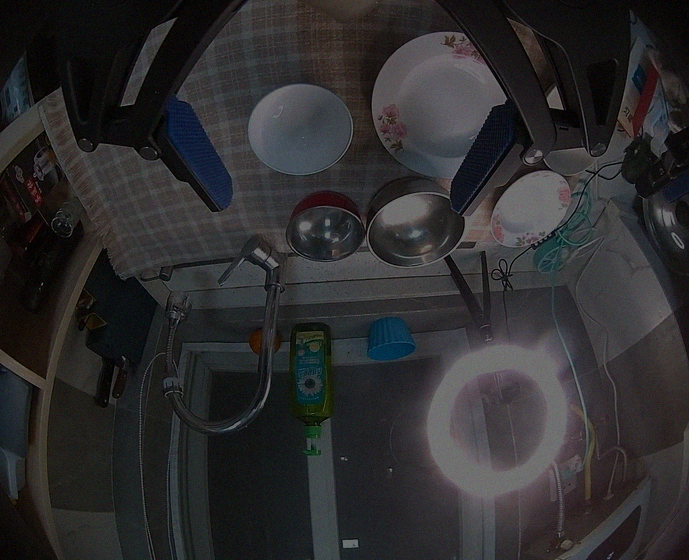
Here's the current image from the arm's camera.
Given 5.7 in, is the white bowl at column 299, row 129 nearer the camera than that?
no
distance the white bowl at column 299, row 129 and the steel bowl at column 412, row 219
8.2 in
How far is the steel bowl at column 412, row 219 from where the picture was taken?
15.1 in
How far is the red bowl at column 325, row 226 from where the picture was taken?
15.7 in
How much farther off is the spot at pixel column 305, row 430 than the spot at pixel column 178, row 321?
2.6 in
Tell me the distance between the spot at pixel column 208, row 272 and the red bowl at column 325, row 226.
12.3 in
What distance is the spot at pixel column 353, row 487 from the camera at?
18.8 in
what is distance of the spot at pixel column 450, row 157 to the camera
11.9 in
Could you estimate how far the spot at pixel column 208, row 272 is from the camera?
21.2 in
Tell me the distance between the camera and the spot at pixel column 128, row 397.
17.2 in
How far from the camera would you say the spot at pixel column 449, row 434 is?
13.7 in
